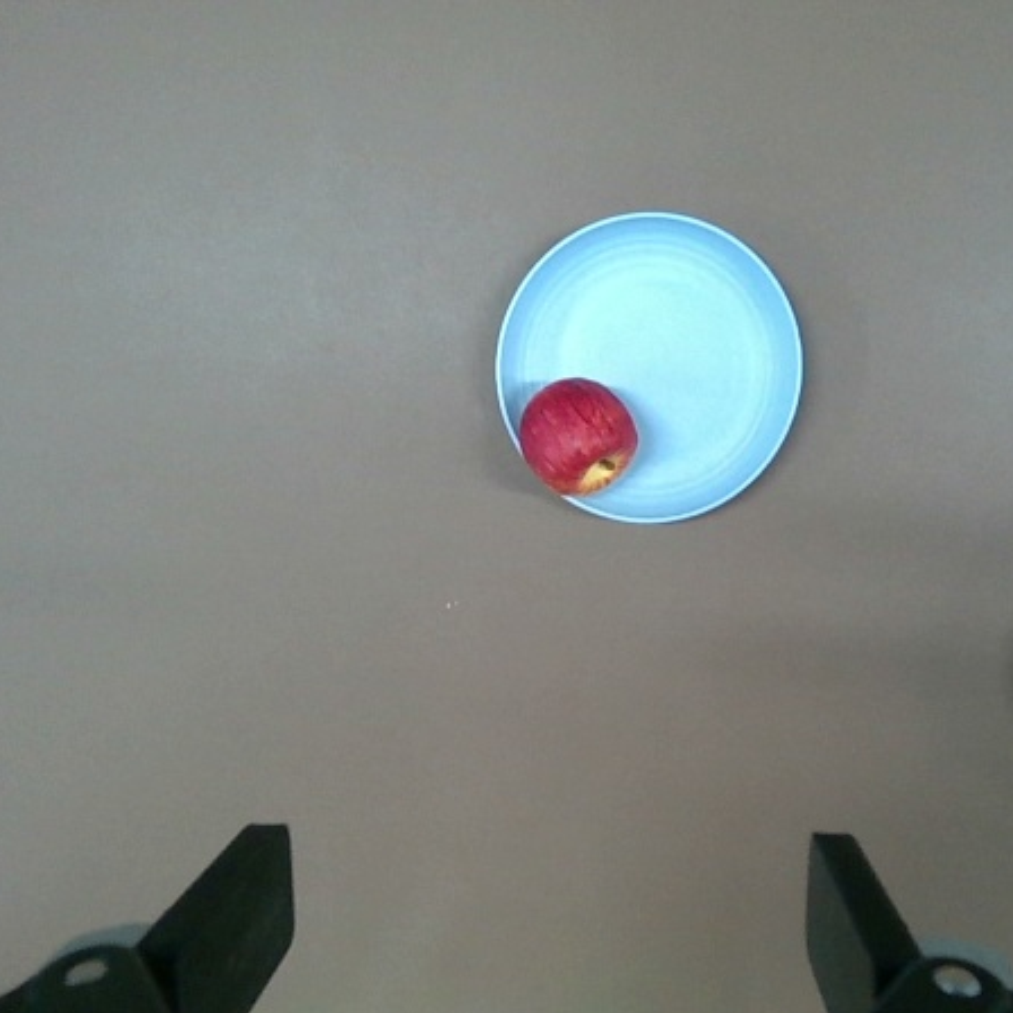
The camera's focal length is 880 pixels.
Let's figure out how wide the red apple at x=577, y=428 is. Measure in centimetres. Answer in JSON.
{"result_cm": 7.0}
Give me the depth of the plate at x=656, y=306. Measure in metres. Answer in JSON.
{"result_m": 0.582}
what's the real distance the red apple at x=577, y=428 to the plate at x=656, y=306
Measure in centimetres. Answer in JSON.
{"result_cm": 11.2}
